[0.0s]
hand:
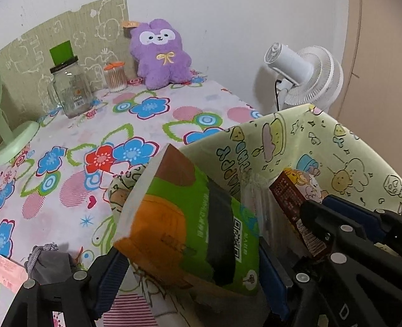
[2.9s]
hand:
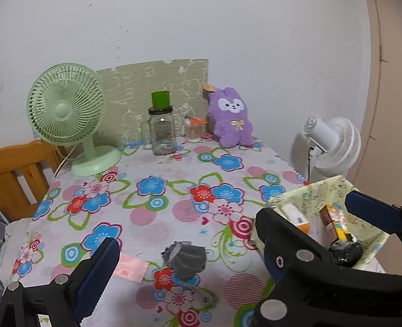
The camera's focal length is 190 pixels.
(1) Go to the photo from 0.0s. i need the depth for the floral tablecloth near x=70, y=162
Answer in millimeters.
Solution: 265 millimeters
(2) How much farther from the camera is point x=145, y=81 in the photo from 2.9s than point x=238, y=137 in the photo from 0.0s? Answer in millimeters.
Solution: 458 millimeters
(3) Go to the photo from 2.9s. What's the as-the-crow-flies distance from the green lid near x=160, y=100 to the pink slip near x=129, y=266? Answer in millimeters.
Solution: 424 millimeters
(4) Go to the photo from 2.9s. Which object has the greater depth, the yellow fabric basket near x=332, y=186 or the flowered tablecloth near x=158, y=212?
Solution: The flowered tablecloth
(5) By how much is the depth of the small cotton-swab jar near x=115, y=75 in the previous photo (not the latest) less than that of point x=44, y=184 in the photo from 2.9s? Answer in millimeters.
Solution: 166 millimeters
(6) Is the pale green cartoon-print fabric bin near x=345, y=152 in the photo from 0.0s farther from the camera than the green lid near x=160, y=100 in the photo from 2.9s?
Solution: No
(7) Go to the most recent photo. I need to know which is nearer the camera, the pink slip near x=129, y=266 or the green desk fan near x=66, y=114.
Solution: The pink slip
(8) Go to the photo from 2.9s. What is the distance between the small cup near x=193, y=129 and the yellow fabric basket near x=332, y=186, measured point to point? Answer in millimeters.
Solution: 454 millimeters
